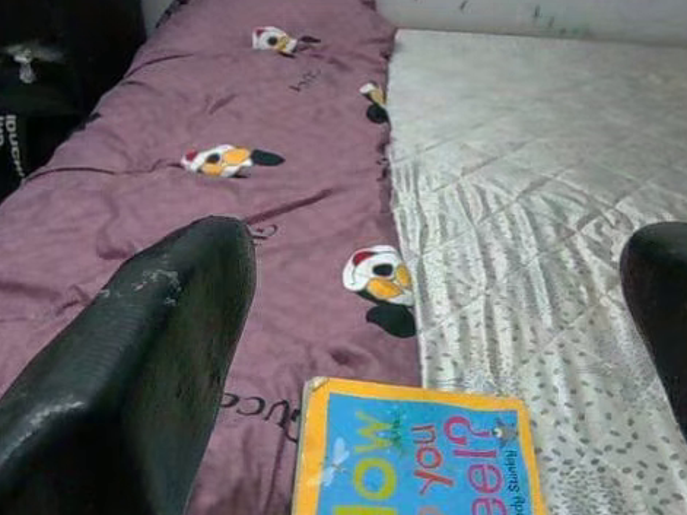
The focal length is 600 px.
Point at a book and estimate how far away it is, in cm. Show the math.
Position in the image: (414, 474)
Opposite edges: (298, 470), (536, 470)
Apparent span = 536 − 298 = 238 px
True span ≈ 18.4 cm
Depth = focal length × true span ÷ apparent span = 600 × 18.4 ÷ 238 = 46.4 cm
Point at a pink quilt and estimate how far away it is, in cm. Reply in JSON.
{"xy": [245, 114], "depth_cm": 95.5}
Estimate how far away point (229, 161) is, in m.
0.82
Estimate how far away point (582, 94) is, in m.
1.19
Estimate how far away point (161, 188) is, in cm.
75.8
